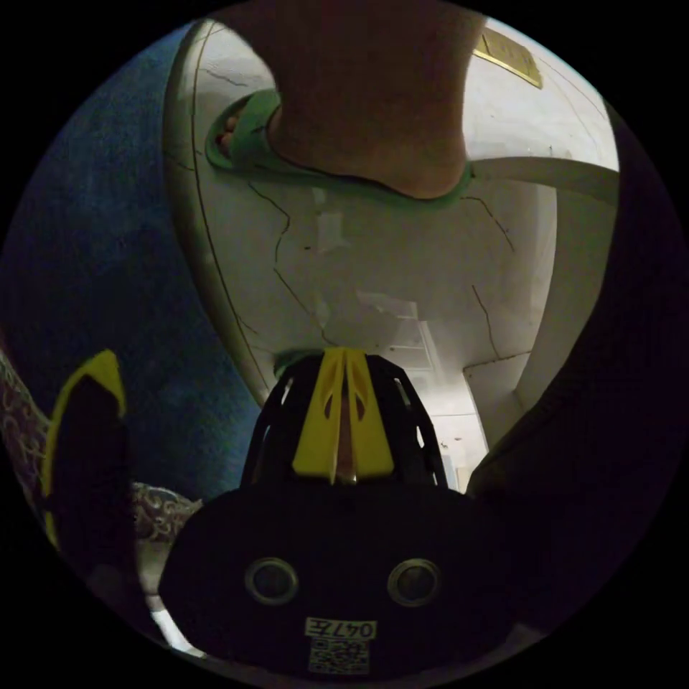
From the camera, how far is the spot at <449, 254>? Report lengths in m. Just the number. 0.223
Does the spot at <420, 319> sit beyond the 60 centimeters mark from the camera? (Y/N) N
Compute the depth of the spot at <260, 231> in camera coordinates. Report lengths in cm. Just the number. 21.9
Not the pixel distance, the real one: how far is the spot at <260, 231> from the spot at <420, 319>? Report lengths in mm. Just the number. 261
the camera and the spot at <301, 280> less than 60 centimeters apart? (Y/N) Y
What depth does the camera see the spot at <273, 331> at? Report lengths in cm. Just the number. 33.6
